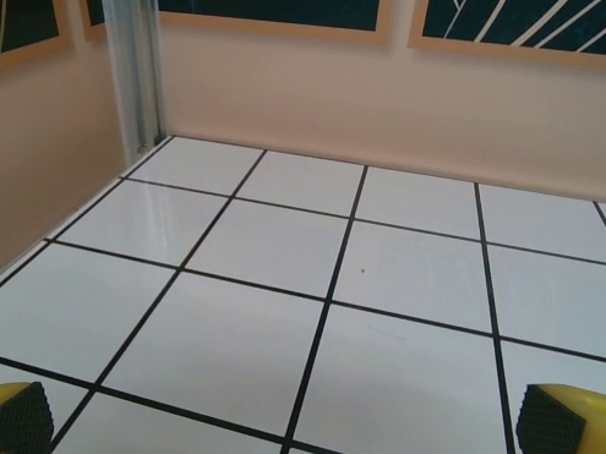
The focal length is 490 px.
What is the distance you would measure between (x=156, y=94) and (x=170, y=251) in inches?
9.54

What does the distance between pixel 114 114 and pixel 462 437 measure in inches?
16.27

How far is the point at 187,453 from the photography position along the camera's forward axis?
209mm

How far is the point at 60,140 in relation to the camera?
39.6cm

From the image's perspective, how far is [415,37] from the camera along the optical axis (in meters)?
0.436

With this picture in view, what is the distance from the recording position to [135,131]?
496 millimetres

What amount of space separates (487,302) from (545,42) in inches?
9.68

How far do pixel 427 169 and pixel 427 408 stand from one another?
0.298 metres

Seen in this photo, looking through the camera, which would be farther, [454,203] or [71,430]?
[454,203]

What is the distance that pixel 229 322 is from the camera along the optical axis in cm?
27.9

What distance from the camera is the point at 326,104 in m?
0.480

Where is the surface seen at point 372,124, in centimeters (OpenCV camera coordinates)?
(6.8, -10.1, 47.9)

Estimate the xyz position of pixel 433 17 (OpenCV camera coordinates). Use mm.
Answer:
(113, -181, 426)

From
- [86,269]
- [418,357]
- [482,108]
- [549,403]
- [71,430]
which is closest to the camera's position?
[549,403]

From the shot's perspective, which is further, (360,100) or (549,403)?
(360,100)

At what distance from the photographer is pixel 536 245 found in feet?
1.210

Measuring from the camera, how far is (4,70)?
0.335 m

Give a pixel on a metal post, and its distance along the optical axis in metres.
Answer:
[138, 45], 0.468 metres
